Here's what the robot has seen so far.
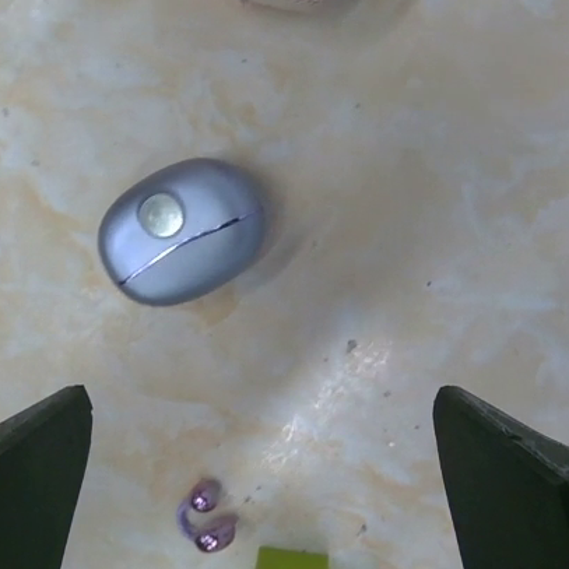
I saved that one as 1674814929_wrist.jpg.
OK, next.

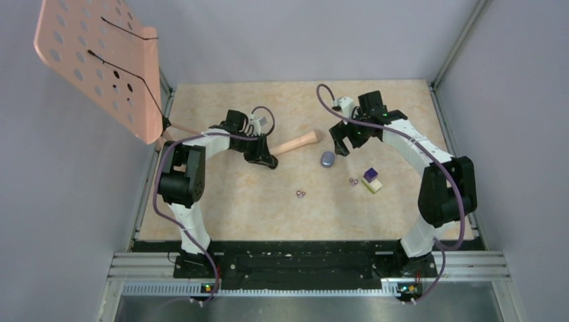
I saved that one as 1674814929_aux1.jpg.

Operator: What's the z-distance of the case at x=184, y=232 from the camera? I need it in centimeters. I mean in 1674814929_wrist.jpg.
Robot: About 21.5 centimeters.
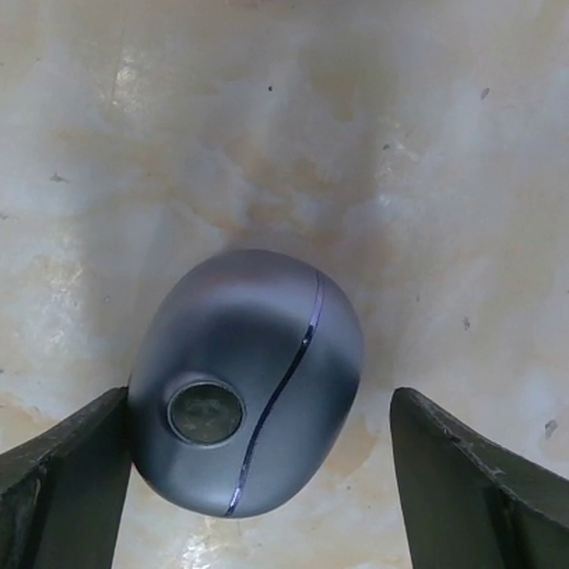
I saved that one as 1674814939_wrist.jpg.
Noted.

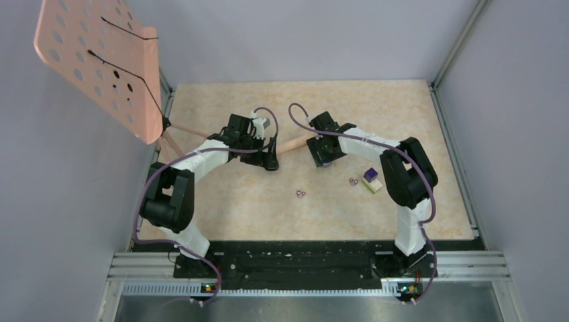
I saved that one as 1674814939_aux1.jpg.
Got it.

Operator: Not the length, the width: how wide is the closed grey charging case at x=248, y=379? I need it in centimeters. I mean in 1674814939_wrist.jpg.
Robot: About 4.6 centimeters.
